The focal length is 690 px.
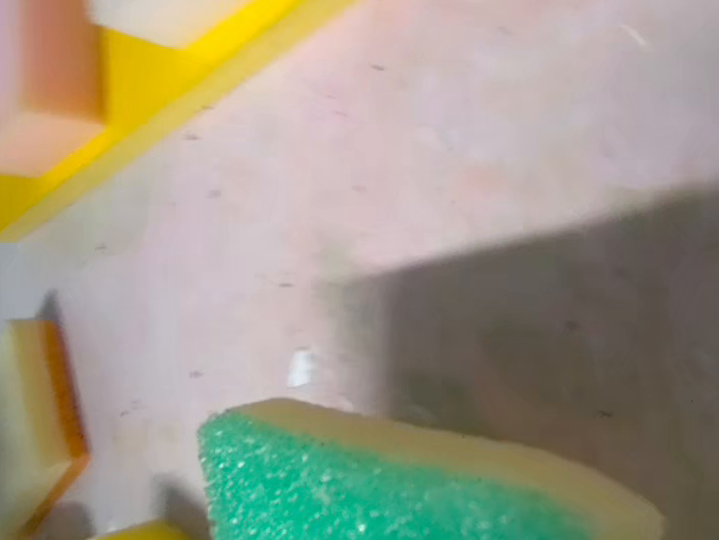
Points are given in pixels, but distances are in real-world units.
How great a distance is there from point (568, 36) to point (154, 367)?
8.05 inches

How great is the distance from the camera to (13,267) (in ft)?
1.349

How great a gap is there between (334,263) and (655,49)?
0.359ft

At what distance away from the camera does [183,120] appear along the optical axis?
0.887 ft

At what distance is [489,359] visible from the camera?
163 millimetres

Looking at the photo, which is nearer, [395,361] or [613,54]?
[613,54]

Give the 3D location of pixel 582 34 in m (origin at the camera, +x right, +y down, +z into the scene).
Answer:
(0.049, -0.048, 0.143)

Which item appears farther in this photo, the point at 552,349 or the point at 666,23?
the point at 552,349

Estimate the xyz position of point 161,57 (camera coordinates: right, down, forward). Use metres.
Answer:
(-0.063, -0.068, 0.259)

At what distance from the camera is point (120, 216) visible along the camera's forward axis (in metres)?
0.313

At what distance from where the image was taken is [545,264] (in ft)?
0.493

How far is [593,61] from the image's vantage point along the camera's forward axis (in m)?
0.141

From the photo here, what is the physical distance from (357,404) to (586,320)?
79 millimetres

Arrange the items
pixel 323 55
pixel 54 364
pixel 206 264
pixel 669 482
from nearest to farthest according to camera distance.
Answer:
pixel 669 482 → pixel 323 55 → pixel 206 264 → pixel 54 364

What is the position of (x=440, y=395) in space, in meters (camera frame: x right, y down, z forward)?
(0.022, 0.030, 0.175)

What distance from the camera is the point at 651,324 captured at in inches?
5.12

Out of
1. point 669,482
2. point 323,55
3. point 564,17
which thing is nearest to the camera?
point 669,482

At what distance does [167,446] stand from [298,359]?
8.7cm

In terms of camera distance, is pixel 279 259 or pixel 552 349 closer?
pixel 552 349

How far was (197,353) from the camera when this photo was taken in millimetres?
266

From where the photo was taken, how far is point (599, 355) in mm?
139

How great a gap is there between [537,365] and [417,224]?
0.050 m

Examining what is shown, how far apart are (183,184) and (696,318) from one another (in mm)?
201
